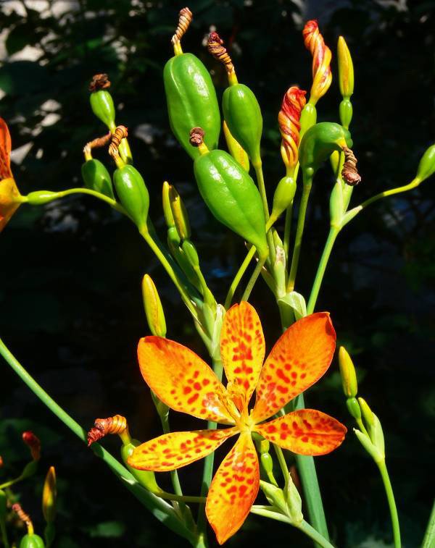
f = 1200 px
* **real distance the orange petal with red spot at (x=233, y=489) to the dried twisted flower at (x=291, y=124) (centimetres):** 9.2
* **real distance the thin stalk at (x=207, y=462) to the swollen green seed pod at (x=230, y=193) (centimetres):** 7.0
* **real distance point (x=287, y=388) to the unopened flower bud at (x=153, y=308) (centimetres):** 4.0
* **real distance point (x=320, y=428) to point (x=169, y=443) (centimetres):** 3.6
* **point (x=169, y=443) z distance from camera (centimetres):** 28.1
* **the swollen green seed pod at (x=230, y=193) distance from viewpoint (centimetres):** 27.8
* **the orange petal with red spot at (x=233, y=489) distance from viewpoint (centimetres):** 27.4
